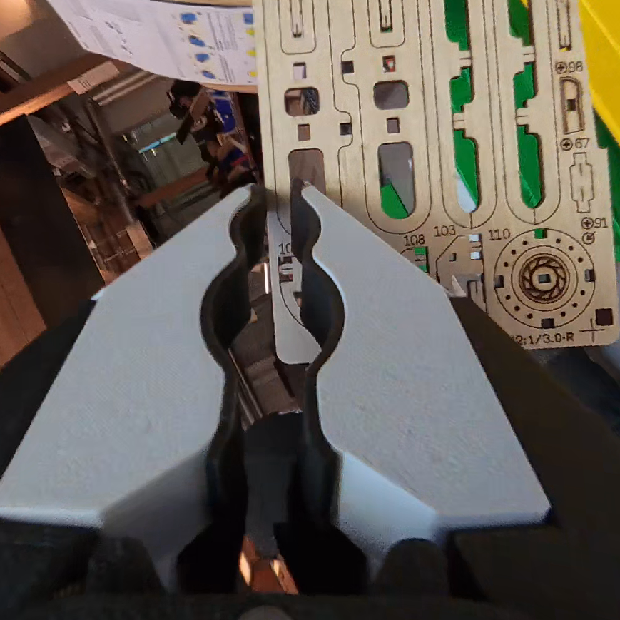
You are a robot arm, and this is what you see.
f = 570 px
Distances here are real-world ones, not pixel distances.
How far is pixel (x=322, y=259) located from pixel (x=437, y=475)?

Just about 5 centimetres.

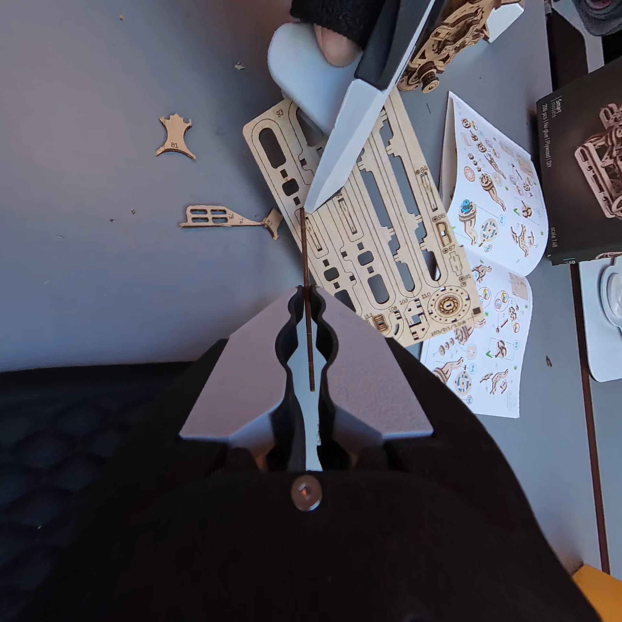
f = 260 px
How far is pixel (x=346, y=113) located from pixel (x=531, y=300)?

Just about 28 centimetres.

